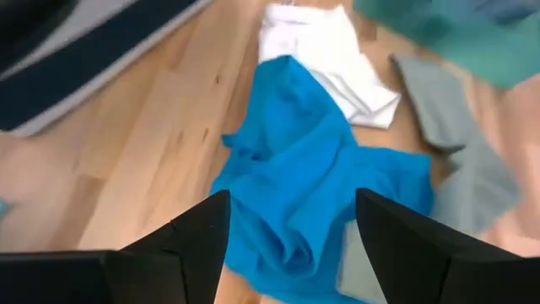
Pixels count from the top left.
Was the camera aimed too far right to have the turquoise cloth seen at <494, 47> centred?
no

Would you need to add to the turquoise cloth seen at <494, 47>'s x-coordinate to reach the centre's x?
no

